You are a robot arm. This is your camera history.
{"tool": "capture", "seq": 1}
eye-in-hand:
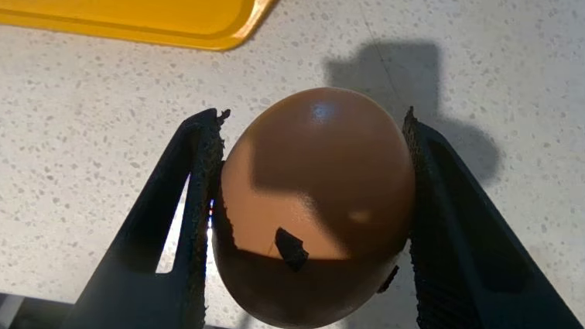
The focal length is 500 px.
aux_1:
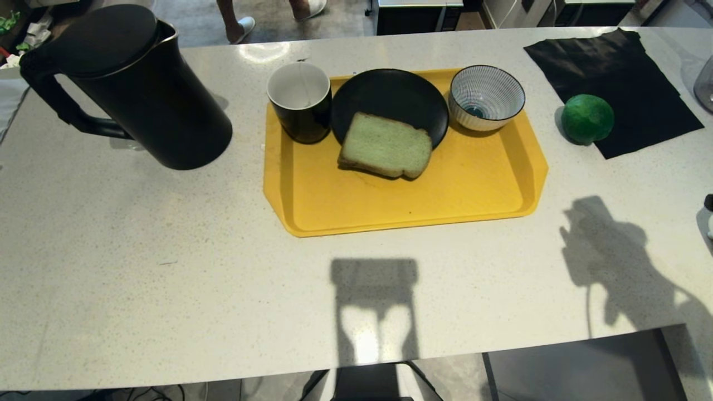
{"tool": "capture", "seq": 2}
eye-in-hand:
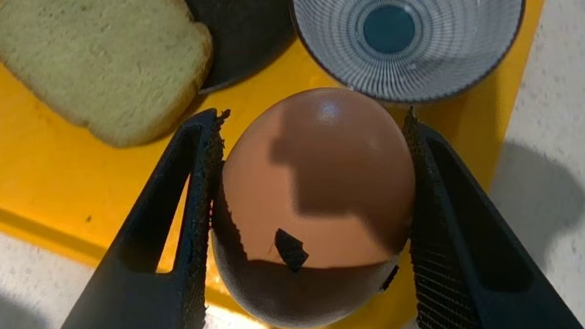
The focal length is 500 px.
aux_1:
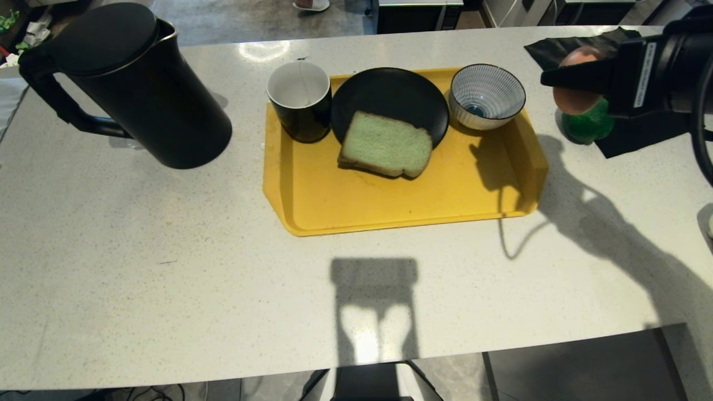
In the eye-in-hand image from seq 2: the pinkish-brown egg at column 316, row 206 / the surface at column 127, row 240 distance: 35 mm.
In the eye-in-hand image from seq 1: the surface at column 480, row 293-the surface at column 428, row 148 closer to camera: The surface at column 480, row 293.
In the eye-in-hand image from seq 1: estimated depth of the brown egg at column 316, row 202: 101 mm.
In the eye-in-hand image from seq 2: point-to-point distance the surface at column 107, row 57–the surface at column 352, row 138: 222 mm.
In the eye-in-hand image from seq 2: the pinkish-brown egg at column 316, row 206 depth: 96 mm.
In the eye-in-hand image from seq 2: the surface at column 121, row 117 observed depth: 275 mm.
